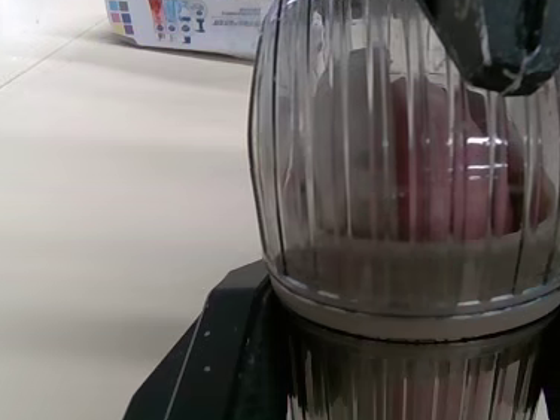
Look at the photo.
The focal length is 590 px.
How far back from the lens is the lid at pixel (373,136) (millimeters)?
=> 66 millimeters
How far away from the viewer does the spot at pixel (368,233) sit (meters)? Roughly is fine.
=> 0.07 meters
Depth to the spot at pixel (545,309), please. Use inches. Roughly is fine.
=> 3 inches
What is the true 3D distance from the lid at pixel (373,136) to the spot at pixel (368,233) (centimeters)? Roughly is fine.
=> 1 centimeter
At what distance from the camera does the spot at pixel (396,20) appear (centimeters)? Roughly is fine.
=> 7 centimeters
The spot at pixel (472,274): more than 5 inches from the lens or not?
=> no
